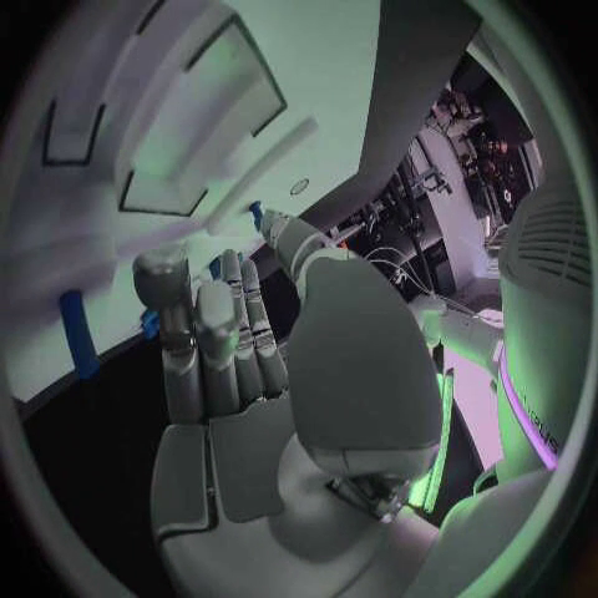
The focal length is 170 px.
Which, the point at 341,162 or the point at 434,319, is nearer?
the point at 341,162

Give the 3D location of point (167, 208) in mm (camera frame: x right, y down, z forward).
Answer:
(-58, -33, 60)

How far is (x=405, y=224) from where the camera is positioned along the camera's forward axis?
0.496m

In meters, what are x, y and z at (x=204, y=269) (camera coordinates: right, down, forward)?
(-0.114, -0.030, 0.195)

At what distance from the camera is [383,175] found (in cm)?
30.9

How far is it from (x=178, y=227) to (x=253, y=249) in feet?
0.573

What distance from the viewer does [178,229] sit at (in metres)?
0.103

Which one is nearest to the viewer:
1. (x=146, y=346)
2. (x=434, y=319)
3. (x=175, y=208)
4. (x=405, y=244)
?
(x=175, y=208)

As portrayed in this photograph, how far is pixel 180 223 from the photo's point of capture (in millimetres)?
99

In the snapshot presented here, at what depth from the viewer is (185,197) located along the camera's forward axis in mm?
64

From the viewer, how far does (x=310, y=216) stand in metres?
0.298

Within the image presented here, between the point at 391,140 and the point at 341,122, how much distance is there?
5.24 inches

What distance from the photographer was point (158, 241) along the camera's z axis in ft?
0.313

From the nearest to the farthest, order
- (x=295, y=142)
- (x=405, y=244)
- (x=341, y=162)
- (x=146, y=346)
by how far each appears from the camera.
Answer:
(x=295, y=142) < (x=341, y=162) < (x=146, y=346) < (x=405, y=244)

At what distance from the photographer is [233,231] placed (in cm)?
15.8

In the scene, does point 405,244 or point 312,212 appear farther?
point 405,244

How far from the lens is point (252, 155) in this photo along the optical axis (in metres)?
0.087

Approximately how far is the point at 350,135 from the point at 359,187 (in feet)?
0.691

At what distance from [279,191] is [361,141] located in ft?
0.330

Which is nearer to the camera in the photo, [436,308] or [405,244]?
[436,308]

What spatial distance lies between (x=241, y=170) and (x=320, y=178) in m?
0.113

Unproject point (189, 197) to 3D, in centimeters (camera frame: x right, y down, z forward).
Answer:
(-5.0, -3.9, 6.6)
